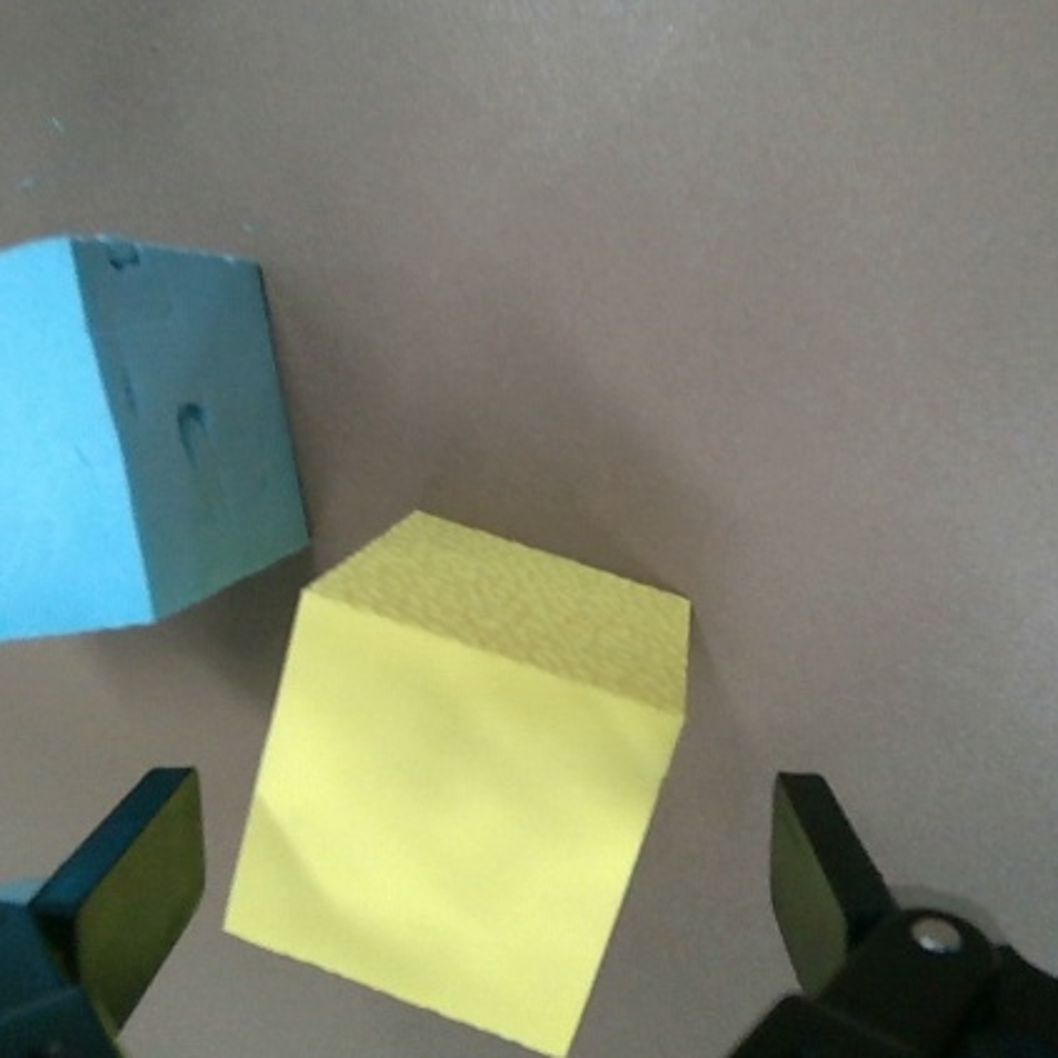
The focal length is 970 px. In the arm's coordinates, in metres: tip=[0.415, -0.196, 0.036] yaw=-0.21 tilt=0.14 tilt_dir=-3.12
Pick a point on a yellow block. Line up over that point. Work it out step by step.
Yellow block: pixel (466, 821)
Going straight down, the gripper lands at: (487, 834)
Error right in the image ~ 0.001 m
Error up in the image ~ 0.013 m
Image right, in the arm's axes = (cos(yaw), sin(yaw)) = (cos(-0.21), sin(-0.21)) = (0.978, -0.208)
Image up, in the arm's axes = (-sin(yaw), cos(yaw)) = (0.208, 0.978)
Move = error right * image right + error up * image up = 0.001 * (0.978, -0.208) + 0.013 * (0.208, 0.978) = (0.004, 0.013) m
Goal = tip + move = (0.415, -0.196) + (0.004, 0.013) = (0.419, -0.183) m
Length of the move = sqrt(0.004**2 + 0.013**2) = 0.014 m
Lined up before the move (within 0.02 m)? 0.014 < 0.02, so yes
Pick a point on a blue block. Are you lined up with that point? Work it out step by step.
Blue block: pixel (28, 446)
Going straight down, the gripper lands at: (487, 834)
Error right in the image ~ -0.068 m
Error up in the image ~ 0.068 m
Image right, in the arm's axes = (cos(yaw), sin(yaw)) = (cos(-0.21), sin(-0.21)) = (0.978, -0.208)
Image up, in the arm's axes = (-sin(yaw), cos(yaw)) = (0.208, 0.978)
Move = error right * image right + error up * image up = -0.068 * (0.978, -0.208) + 0.068 * (0.208, 0.978) = (-0.052, 0.081) m
Goal = tip + move = (0.415, -0.196) + (-0.052, 0.081) = (0.363, -0.115) m
Length of the move = sqrt((-0.052)**2 + 0.081**2) = 0.096 m
Lined up (within 0.02 m)? 0.096 >= 0.02, so no
